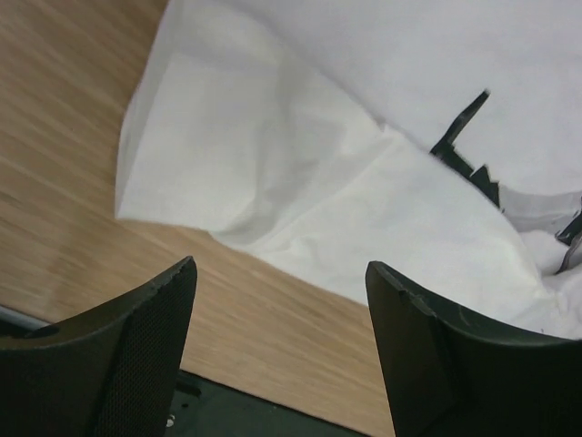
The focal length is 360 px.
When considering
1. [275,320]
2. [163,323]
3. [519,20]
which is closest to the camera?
[163,323]

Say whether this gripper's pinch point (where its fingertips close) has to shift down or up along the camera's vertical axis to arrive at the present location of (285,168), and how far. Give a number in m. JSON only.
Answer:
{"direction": "up", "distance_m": 0.053}

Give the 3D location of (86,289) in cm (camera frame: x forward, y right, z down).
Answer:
(25.1, -14.6, 4.9)

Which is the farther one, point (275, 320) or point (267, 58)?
point (275, 320)

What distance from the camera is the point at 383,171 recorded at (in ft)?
0.849

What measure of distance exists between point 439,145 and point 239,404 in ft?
0.992

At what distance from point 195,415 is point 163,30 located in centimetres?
33.2

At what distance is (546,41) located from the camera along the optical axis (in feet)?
0.778

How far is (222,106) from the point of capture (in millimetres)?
211

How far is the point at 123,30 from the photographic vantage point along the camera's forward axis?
180 millimetres

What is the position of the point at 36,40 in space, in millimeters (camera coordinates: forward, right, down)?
(175, -126, -89)

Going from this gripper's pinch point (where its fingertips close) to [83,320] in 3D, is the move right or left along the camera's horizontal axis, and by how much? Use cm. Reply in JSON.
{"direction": "left", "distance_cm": 4.5}

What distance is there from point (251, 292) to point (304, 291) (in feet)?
0.146

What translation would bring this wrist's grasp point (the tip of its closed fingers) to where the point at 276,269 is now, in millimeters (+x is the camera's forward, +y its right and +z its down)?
(133, -8, 21)

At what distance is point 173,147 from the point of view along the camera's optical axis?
0.216 metres

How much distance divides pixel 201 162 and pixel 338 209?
10.5 cm

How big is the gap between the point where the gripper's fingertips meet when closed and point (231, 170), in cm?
10.3

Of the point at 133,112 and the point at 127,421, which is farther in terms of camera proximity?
the point at 133,112

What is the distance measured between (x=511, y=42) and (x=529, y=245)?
19.3cm

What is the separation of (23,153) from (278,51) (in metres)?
0.155

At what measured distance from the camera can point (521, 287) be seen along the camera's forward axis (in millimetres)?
365

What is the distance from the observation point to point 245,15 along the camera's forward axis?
190 mm

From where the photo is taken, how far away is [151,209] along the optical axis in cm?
23.2

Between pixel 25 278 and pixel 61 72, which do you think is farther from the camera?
pixel 25 278

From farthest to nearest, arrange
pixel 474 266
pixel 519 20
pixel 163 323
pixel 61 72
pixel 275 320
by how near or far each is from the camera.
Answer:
pixel 474 266 > pixel 275 320 > pixel 519 20 > pixel 61 72 > pixel 163 323

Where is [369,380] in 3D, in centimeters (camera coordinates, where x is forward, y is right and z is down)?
(38.9, 8.5, 17.4)

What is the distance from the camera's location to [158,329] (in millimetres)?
101
